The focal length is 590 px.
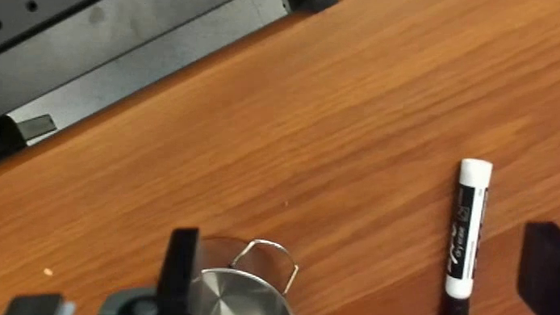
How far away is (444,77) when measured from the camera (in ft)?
1.292

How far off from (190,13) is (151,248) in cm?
16.3

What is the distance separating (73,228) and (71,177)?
0.035 m

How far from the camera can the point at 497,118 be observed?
0.400m

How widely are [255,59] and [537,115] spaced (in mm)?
192

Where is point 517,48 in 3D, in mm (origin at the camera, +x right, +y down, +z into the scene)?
(154, -71, 394)

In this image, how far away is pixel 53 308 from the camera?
10.9 centimetres

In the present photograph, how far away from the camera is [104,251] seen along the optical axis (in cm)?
39.9

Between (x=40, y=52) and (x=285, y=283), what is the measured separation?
0.231 meters

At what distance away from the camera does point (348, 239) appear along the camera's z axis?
0.408 metres

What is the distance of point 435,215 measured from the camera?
40.9 centimetres

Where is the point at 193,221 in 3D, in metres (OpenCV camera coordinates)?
(-0.059, 0.044, 0.400)

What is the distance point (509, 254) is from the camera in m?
0.418

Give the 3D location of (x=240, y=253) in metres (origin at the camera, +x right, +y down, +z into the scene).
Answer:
(-0.028, 0.066, 0.403)

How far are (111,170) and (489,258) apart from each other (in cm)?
26.7

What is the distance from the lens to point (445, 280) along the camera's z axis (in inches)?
16.45

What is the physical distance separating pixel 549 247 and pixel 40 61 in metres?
0.353

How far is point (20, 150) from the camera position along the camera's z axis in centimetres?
40.0
